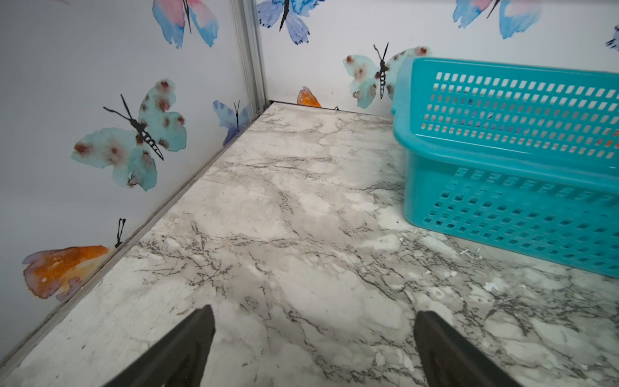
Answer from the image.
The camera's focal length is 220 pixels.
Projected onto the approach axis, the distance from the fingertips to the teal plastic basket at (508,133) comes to 26.6 cm.
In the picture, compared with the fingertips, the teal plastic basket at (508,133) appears higher.
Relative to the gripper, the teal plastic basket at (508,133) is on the right.
